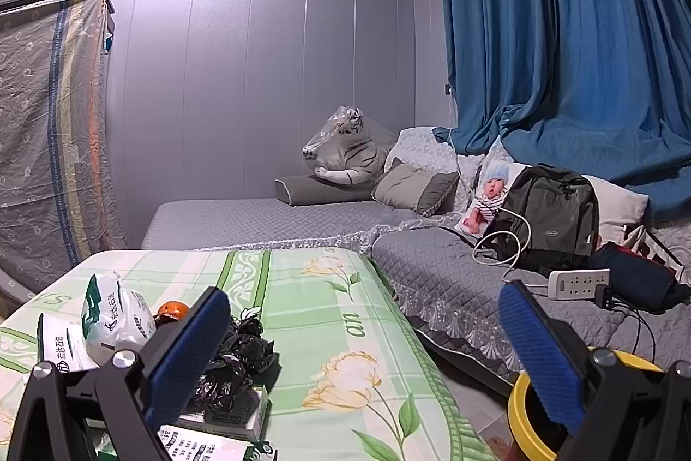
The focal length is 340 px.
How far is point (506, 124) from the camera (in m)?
1.620
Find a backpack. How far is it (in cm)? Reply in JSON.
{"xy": [559, 203], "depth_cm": 106.3}
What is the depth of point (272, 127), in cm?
213.1
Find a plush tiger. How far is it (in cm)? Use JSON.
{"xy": [341, 154], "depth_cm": 216.0}
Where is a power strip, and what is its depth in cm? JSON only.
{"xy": [565, 284], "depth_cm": 75.4}
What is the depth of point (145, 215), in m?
1.774
